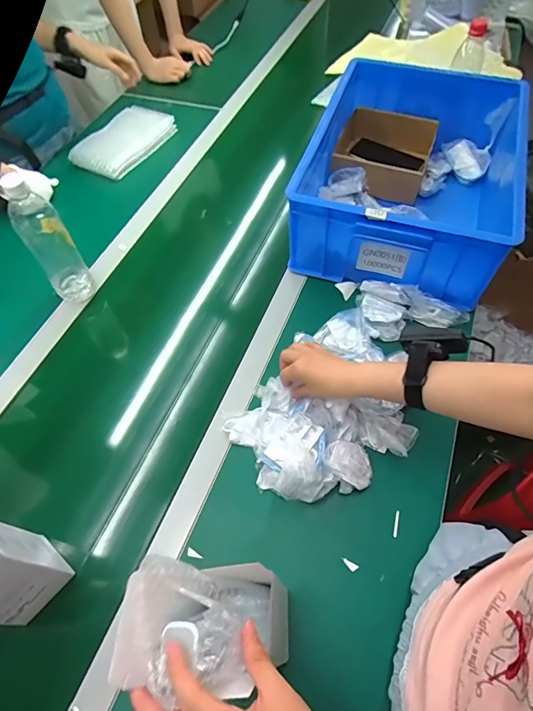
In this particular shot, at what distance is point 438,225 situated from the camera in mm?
583

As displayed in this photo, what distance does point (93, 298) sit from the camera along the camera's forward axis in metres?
0.773

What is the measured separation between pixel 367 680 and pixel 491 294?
128.1 cm

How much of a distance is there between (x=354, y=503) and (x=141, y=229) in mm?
648

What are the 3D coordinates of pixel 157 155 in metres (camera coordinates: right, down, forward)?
(-0.252, -0.463, 0.989)

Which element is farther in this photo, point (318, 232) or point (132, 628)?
point (318, 232)

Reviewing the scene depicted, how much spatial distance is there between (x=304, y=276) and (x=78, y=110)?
3.455 feet

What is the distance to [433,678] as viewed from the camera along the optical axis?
30.6 centimetres

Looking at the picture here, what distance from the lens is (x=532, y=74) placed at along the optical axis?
55.09 inches

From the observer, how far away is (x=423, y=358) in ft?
1.489

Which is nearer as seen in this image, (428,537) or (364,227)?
(428,537)

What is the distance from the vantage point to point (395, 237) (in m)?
0.621

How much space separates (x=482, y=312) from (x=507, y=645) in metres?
1.384

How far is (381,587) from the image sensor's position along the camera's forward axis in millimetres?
482

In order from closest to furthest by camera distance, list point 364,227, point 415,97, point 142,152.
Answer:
1. point 364,227
2. point 415,97
3. point 142,152

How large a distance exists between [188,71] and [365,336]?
976 mm

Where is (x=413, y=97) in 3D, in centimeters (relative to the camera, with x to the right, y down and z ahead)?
(29.8, -52.1, 85.0)

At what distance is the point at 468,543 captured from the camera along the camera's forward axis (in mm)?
426

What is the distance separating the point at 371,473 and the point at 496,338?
104.2 cm

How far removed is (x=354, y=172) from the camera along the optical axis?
0.820 metres

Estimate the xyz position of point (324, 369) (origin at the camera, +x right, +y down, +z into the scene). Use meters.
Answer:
(0.074, 0.019, 0.522)

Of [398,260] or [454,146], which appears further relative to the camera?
[454,146]

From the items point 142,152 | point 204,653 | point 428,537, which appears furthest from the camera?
point 142,152
